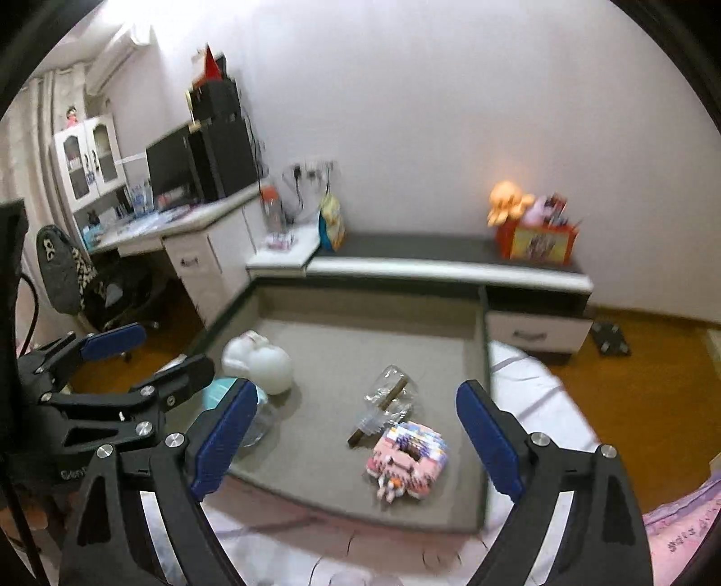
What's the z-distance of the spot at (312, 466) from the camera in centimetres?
19.3 centimeters
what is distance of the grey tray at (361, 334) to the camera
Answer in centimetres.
30.7 centimeters
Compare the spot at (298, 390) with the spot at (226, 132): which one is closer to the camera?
the spot at (298, 390)
